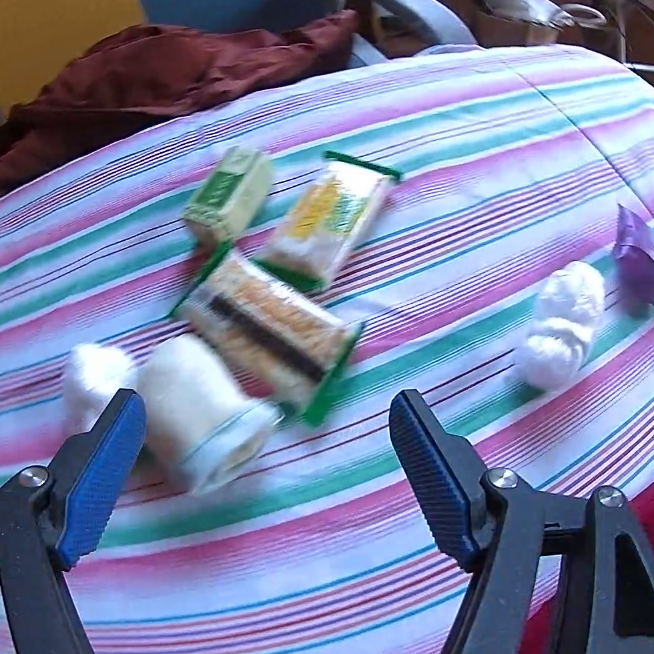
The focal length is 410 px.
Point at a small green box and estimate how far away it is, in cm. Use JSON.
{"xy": [230, 202], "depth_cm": 26.2}
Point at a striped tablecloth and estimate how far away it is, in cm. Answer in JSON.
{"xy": [409, 550], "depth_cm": 16.1}
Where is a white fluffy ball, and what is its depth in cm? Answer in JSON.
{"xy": [93, 381], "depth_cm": 20.9}
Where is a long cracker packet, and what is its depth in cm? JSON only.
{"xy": [269, 322], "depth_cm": 22.5}
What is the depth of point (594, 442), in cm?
16.2
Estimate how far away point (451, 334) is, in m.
0.218
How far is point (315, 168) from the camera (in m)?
0.305
